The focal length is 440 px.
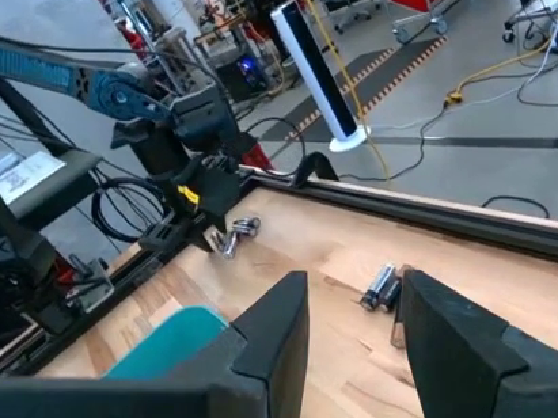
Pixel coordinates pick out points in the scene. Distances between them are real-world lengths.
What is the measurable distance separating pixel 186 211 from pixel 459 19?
12.195 feet

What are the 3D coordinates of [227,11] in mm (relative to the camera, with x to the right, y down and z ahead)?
(-483, -1877, 4256)

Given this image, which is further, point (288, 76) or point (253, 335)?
point (288, 76)

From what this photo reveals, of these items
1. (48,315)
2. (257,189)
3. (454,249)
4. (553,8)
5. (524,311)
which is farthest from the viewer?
(553,8)

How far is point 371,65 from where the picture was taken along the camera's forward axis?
3821 mm

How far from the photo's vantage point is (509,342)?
0.067 m

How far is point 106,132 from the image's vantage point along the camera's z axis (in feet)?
6.826

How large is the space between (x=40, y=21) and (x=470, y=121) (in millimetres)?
2032

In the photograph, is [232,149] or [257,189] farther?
[257,189]

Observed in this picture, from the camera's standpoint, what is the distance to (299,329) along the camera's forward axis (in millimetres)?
87

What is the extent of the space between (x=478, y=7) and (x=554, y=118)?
2.108m

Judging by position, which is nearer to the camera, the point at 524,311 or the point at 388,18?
the point at 524,311

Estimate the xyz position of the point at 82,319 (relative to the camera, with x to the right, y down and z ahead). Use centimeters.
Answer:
(-29.3, 16.6, 67.4)

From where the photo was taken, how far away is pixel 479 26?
323.0 centimetres

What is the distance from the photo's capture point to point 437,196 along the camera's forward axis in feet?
6.218

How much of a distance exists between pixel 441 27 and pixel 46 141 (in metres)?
3.272

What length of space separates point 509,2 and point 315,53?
5.953 feet

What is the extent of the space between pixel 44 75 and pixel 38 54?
0.022 metres

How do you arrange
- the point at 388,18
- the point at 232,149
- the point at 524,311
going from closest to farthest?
the point at 524,311
the point at 232,149
the point at 388,18

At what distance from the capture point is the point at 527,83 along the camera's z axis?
2248 millimetres

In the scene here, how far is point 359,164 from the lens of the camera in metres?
2.476

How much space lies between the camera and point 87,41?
1.989m

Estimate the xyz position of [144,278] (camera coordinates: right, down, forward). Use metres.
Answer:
(-0.212, 0.111, 0.712)
